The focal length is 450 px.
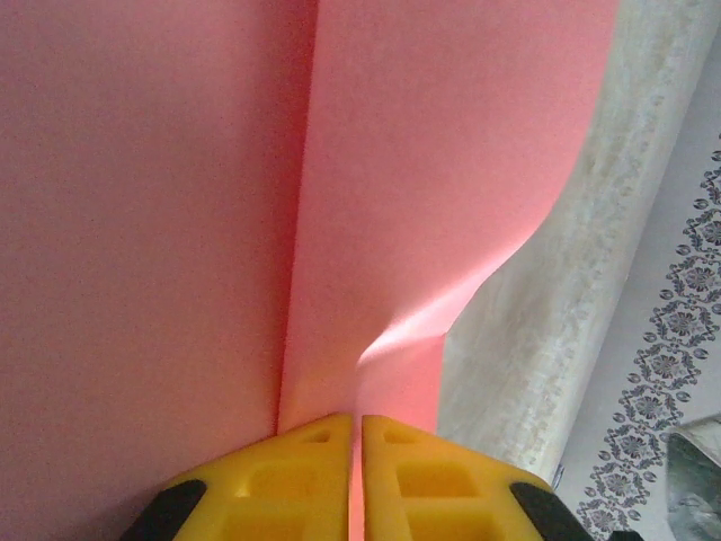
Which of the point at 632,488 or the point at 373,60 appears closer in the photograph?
the point at 373,60

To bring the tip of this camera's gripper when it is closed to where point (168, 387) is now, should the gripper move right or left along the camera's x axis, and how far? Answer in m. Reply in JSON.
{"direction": "left", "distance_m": 0.026}

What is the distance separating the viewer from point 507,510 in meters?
0.057

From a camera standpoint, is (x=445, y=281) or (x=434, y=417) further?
(x=434, y=417)

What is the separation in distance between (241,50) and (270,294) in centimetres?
3.4

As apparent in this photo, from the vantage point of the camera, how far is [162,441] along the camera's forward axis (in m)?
0.062

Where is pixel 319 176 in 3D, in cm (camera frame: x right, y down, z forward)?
(-0.5, -1.6, 7.1)

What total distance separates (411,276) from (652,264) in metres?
0.600

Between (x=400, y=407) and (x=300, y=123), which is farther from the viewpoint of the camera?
(x=400, y=407)

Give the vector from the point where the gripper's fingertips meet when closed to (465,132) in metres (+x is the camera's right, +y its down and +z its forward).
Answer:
(0.024, -0.066, 0.005)

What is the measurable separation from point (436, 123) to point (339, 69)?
3.0 cm

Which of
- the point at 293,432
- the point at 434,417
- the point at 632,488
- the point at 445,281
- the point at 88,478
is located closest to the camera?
the point at 88,478

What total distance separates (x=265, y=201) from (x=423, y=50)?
45 mm

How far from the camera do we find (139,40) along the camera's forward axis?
0.145 feet

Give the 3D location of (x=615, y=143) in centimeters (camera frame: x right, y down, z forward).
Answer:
(14.3, -7.1, 23.9)

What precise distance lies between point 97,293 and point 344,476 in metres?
0.043

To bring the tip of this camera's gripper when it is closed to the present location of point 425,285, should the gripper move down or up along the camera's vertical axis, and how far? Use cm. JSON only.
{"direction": "up", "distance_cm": 3.2}

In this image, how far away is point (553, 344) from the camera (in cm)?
27.1

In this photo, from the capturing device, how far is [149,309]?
2.13 inches

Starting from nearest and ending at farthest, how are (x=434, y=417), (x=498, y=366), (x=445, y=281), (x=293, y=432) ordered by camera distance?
(x=293, y=432) → (x=445, y=281) → (x=434, y=417) → (x=498, y=366)

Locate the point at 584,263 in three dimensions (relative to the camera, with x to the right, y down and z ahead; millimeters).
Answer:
(143, -7, 273)

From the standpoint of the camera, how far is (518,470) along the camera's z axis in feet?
0.222

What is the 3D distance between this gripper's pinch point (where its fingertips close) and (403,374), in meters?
0.025

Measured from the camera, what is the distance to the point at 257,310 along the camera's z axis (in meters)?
0.068

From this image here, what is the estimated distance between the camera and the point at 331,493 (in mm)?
61

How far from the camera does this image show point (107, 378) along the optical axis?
0.172 ft

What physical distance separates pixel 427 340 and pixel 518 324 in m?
0.091
